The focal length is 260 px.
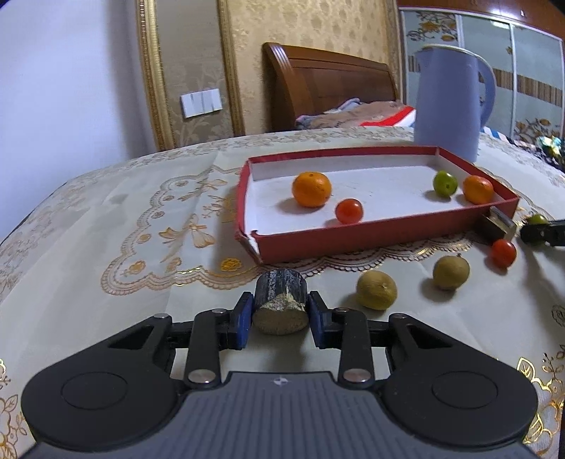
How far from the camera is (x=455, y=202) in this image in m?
0.276

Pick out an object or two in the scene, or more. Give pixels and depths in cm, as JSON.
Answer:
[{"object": "red tray", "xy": [371, 234], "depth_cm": 20.5}, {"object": "green fruit", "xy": [445, 182], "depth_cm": 27.4}, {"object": "wooden headboard", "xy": [328, 88], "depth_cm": 137.1}, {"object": "red tomato", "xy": [348, 210], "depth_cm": 24.1}]

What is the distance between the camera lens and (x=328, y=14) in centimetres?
131.5

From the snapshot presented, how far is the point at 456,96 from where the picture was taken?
0.360 metres

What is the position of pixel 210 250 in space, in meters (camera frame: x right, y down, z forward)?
(-0.063, 0.015, 0.238)

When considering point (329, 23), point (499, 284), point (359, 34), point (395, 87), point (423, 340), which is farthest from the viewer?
point (395, 87)

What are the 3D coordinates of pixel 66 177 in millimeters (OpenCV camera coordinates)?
(-702, -189, 645)

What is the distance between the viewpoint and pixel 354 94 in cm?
160.2

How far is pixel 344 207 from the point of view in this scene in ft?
0.799

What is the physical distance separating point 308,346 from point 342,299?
4.6 centimetres

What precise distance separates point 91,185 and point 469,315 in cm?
66.8

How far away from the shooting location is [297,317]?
0.138m

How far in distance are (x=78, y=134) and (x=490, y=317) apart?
1.029m

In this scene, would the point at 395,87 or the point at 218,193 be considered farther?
the point at 395,87

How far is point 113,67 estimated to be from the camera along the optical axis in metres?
0.640

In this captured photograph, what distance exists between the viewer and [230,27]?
2.702 feet

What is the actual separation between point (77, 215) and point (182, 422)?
1.459ft

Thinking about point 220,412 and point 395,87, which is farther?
point 395,87
